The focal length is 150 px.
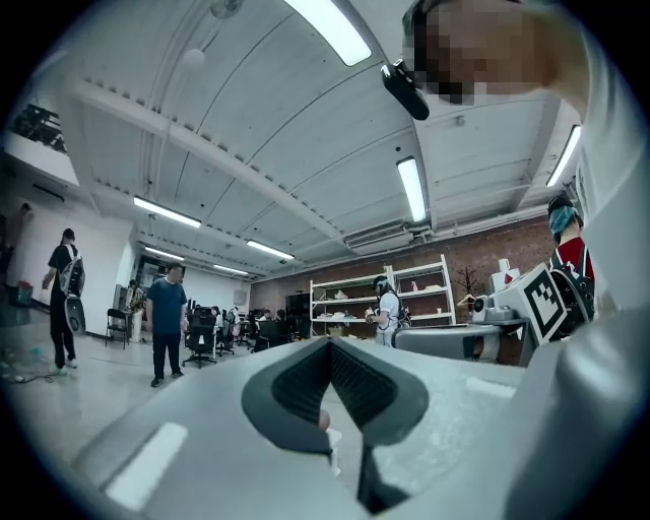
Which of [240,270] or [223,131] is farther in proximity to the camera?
[240,270]

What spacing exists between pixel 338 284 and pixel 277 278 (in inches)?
118.86

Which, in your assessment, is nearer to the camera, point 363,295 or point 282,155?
point 282,155

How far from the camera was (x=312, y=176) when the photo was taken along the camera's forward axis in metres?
1.962

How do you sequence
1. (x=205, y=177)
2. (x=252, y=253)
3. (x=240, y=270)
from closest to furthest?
(x=205, y=177), (x=252, y=253), (x=240, y=270)

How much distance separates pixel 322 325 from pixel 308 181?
356.1cm

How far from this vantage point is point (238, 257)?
15.501 feet

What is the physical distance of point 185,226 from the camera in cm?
278.9

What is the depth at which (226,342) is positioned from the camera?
339.9 cm

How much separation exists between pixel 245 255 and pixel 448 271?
18.141 feet

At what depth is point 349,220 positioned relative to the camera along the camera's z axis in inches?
118.30

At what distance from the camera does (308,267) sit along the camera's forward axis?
16.424 ft

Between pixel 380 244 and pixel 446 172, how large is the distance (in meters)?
1.914

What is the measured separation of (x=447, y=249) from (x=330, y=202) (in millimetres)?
2734

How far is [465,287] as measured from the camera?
8.166ft

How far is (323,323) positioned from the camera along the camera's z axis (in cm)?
405.9

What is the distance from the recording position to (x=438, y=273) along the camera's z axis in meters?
2.808

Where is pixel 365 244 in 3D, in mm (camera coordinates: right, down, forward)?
(836, -356, 3294)

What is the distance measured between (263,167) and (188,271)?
5.343 m

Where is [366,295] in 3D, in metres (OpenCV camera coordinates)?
(0.978, 0.865, 3.718)

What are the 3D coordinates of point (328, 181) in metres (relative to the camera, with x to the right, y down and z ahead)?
(0.023, -1.132, 2.046)

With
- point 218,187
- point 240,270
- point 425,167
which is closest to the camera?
point 425,167

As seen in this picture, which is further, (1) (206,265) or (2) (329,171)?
(1) (206,265)
